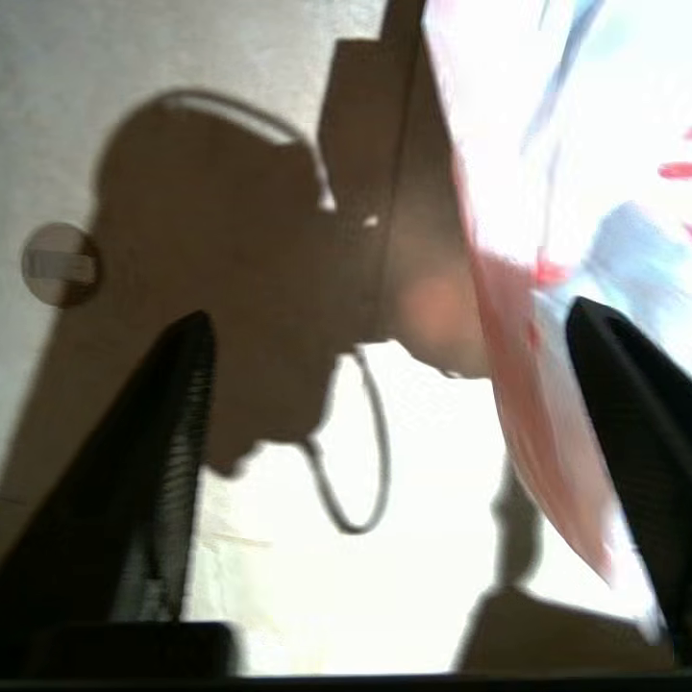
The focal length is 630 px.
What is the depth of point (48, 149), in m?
0.446
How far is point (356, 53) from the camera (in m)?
0.411
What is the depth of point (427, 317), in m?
0.438
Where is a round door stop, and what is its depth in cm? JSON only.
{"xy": [56, 264], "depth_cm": 45.8}
